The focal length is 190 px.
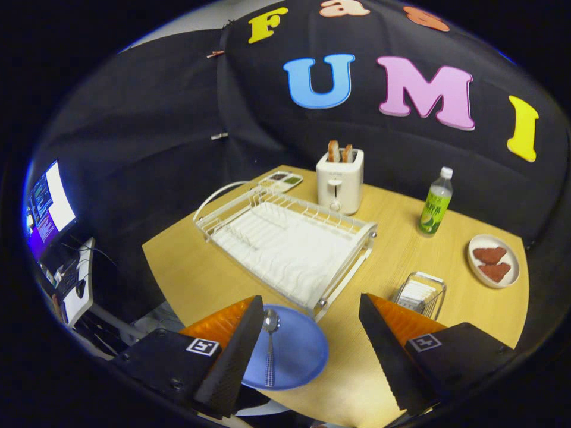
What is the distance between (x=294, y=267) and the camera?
39.2 cm

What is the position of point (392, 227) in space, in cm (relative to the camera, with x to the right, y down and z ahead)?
(28.3, 4.1, 46.3)

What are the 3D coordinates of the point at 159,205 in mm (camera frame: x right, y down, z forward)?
(-651, -54, 846)

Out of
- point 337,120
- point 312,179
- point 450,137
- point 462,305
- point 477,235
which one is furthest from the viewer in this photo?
point 312,179

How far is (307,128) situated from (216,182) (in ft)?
1.962

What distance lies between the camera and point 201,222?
0.495m

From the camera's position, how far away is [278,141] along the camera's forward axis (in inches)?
34.15

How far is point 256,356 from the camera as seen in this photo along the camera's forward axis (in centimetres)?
23.1

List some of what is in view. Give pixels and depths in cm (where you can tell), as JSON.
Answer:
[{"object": "blue plate", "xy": [299, 351], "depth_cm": 23.3}, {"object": "spoon", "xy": [270, 347], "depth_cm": 24.3}, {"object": "worktop", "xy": [379, 238]}]

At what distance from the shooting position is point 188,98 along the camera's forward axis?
2.336ft

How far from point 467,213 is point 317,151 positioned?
677 millimetres

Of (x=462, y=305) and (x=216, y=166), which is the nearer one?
(x=462, y=305)

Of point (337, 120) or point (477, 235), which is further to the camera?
point (337, 120)

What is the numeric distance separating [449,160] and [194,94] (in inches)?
45.39

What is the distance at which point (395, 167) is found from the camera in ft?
1.980

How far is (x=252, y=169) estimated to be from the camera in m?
1.058

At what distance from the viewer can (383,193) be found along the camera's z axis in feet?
2.009

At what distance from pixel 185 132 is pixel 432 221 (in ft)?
3.537
